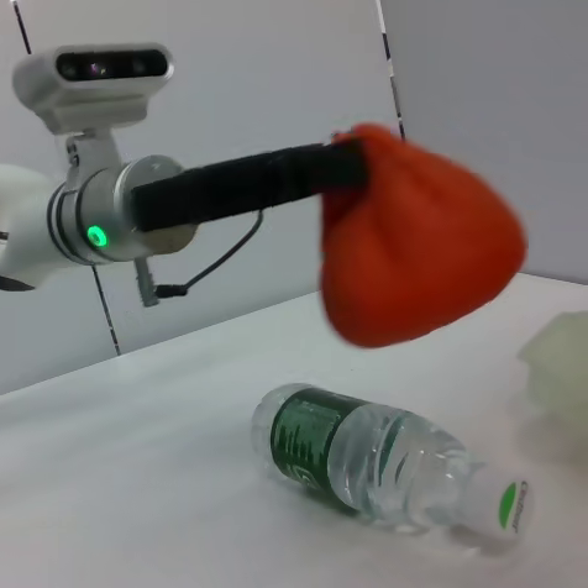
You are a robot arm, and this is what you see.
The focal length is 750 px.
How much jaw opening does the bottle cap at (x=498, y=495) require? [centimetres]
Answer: about 3.3 cm
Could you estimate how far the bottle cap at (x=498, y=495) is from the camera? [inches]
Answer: about 13.6 in
